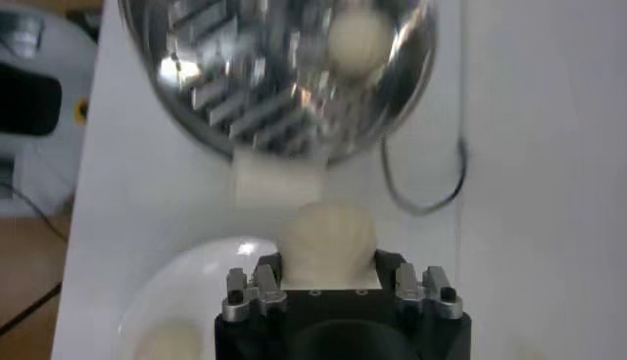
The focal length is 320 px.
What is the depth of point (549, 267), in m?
0.596
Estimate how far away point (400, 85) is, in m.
0.351
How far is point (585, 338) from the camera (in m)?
0.599
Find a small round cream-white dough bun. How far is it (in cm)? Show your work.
Pixel: (362, 29)
Edges: (328, 43), (392, 43)
Size in pixels = 392 − 328 = 64 px
Real size ≈ 7.0 cm
Distance from the camera = focal length × real size ÷ size in pixels = 320 × 7.0 ÷ 64 = 35.0 cm
